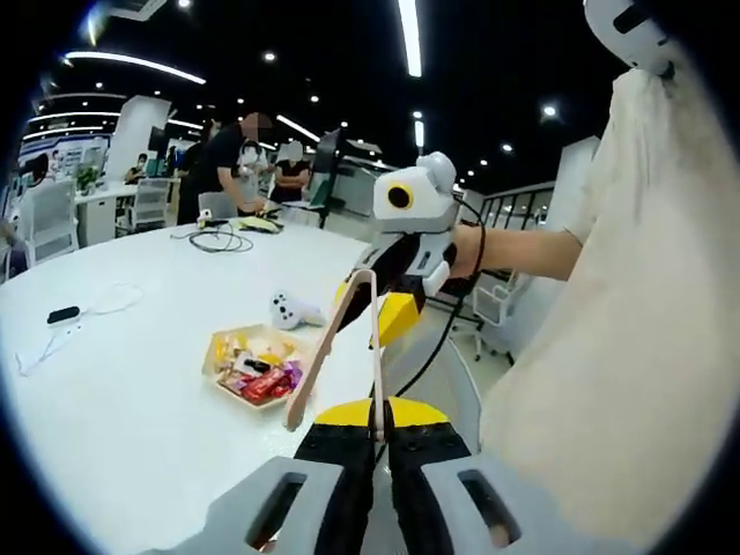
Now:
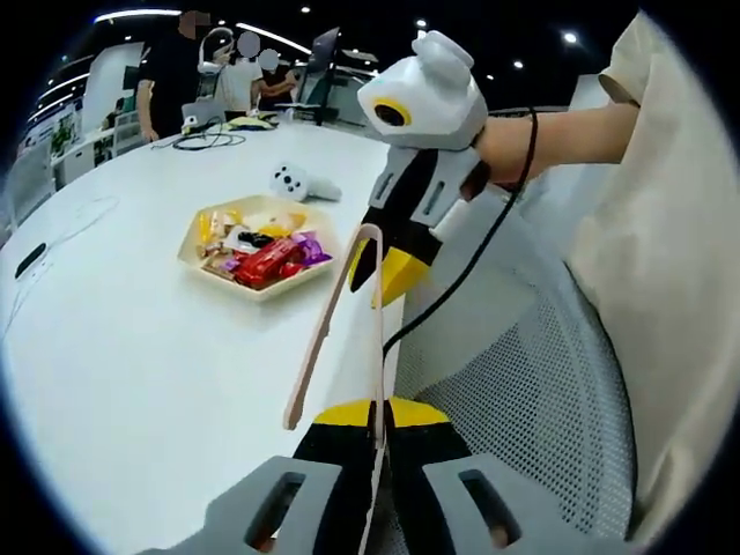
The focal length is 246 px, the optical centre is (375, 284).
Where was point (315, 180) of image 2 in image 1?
[305, 310]
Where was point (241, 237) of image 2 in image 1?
[246, 362]
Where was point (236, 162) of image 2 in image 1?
[243, 275]
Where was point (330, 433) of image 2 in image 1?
on the gripper
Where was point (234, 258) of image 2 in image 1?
[241, 378]
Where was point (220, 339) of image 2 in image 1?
[231, 431]
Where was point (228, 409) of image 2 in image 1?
[234, 473]
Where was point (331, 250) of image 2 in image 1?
hidden
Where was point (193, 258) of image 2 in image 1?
[211, 373]
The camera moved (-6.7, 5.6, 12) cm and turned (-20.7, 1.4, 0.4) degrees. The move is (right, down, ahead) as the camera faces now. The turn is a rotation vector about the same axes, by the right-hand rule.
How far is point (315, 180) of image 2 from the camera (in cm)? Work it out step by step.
Same point in image 1: (305, 310)
Lens distortion: too large to triangulate
Estimated depth ≈ 42.9 cm
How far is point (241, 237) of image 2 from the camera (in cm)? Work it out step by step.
Same point in image 1: (246, 362)
Lens distortion: too large to triangulate
Estimated depth ≈ 25.7 cm
